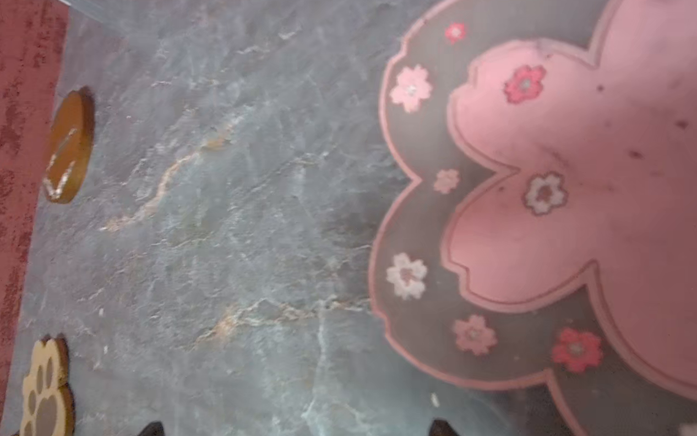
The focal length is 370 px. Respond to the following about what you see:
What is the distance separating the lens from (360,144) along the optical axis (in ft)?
0.498

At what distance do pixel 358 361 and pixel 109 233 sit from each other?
24.5cm

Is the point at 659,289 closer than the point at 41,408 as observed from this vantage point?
Yes

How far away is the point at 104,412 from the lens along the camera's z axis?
238 mm

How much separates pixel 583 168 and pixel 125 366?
267mm

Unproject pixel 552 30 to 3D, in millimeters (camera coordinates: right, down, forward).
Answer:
(57, -50, 120)

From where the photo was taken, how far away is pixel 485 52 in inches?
5.10

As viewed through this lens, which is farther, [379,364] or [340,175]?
[340,175]

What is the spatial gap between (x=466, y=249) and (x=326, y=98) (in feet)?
0.282

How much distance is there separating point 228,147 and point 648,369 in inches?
7.34

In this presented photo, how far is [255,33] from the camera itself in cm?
20.4

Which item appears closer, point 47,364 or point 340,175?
point 340,175

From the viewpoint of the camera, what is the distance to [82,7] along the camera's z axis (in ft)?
1.339

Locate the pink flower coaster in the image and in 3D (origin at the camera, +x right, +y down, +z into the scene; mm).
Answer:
[626,171], at (68, -11, 106)

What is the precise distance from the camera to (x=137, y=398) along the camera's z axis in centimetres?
21.6

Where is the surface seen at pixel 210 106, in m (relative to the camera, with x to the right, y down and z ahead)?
(-0.085, -0.063, 0.219)

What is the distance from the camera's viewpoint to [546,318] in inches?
4.22

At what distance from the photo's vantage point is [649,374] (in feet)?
0.314
